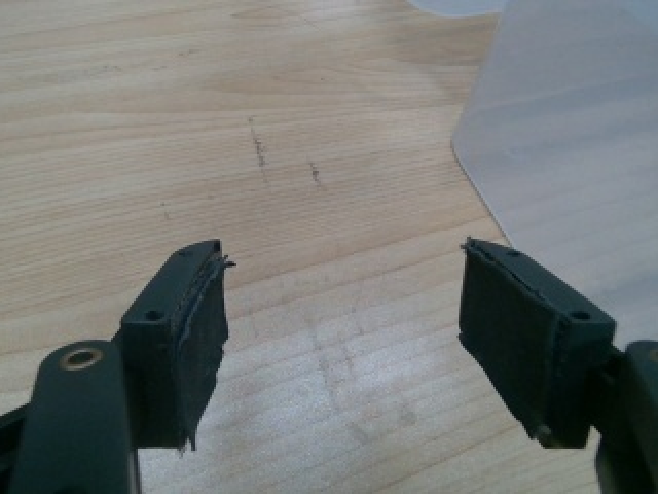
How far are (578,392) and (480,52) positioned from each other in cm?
18.7

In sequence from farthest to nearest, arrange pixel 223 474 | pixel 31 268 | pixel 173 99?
pixel 173 99 > pixel 31 268 > pixel 223 474

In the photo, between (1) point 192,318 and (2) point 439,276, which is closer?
(1) point 192,318

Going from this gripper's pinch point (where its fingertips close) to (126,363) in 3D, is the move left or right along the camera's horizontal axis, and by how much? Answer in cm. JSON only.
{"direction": "left", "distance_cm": 3.3}

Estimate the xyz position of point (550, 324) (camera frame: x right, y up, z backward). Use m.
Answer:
(0.035, -0.012, -0.074)

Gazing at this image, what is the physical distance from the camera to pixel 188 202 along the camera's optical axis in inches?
8.01

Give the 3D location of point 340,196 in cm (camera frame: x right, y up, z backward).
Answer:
(0.4, 2.1, -19.1)

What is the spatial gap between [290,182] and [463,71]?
0.097 metres

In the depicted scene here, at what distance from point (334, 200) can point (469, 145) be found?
0.062m

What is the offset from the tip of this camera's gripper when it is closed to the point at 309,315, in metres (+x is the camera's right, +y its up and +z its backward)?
(-0.009, -0.018, -0.054)

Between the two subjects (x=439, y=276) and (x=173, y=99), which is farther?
(x=173, y=99)

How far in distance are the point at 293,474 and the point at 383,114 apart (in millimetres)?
154

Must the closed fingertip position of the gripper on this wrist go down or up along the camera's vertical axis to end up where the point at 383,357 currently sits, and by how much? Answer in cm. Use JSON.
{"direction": "down", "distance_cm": 3.1}

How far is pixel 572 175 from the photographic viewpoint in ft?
0.524

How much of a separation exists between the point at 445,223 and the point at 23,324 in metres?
0.169

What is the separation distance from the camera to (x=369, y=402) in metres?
0.149

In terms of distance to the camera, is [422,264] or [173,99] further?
[173,99]

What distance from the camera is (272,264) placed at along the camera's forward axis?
0.181 m

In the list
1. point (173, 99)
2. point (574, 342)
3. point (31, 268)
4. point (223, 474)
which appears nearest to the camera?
point (574, 342)

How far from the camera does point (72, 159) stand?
8.42 inches

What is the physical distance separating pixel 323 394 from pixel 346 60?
0.166 meters

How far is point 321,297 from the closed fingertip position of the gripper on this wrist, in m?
0.058

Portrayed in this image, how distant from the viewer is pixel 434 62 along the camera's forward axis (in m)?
0.218

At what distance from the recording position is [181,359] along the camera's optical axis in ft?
0.233

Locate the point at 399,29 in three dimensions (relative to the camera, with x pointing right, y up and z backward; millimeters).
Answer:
(36, 113, -234)

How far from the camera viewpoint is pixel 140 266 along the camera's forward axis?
186mm

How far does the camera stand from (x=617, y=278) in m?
0.154
